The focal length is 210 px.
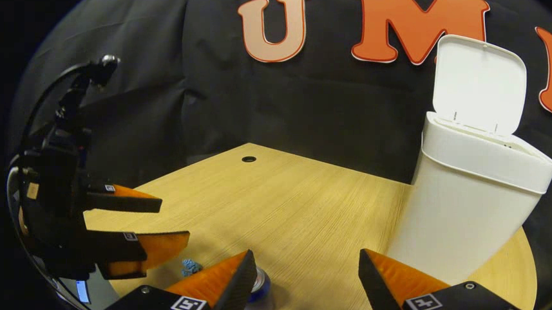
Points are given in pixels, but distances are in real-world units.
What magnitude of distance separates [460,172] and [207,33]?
0.85 m

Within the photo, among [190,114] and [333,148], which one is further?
[190,114]

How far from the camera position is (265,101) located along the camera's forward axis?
2.266 ft

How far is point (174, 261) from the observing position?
0.29m

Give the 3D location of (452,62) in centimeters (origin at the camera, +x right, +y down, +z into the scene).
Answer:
(28.5, -18.7, 21.7)

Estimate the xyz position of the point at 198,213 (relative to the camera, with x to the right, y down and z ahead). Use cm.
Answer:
(-17.8, 14.5, 42.3)

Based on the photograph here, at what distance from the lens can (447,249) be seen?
0.563ft

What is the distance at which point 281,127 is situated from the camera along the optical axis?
0.70 metres

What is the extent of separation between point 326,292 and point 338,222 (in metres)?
0.18

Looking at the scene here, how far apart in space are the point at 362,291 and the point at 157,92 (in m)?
0.95

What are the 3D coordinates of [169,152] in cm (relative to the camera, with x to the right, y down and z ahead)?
(-46.7, -1.7, 82.0)

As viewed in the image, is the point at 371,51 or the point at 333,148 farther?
the point at 333,148

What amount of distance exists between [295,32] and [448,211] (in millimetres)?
608

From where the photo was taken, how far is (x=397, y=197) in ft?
1.44

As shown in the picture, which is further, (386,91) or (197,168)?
(197,168)

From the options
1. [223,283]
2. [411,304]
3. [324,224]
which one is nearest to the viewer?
[411,304]

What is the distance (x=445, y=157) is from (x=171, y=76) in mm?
883

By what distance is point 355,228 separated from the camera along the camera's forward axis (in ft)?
1.17

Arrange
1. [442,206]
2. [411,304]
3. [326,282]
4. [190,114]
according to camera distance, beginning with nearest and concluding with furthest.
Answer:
1. [411,304]
2. [442,206]
3. [326,282]
4. [190,114]

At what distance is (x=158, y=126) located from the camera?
77.3 cm

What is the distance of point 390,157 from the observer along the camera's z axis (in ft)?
1.62

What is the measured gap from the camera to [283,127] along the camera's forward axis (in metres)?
0.69

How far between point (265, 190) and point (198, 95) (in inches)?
19.86
